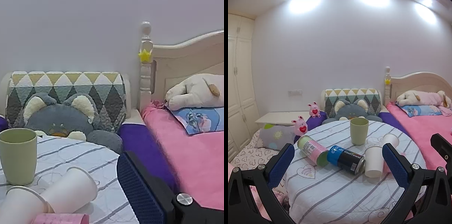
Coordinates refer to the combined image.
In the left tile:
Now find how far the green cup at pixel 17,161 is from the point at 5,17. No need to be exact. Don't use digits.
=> One hundred sixteen centimetres
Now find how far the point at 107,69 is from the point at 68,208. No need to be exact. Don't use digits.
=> One hundred thirteen centimetres
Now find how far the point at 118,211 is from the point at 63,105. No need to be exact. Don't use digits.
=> Eighty-one centimetres
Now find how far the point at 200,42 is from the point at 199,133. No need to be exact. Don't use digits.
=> Sixty-one centimetres
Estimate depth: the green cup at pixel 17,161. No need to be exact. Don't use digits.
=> Thirty-nine centimetres
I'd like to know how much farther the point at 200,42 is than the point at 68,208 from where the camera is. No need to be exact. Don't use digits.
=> One hundred one centimetres
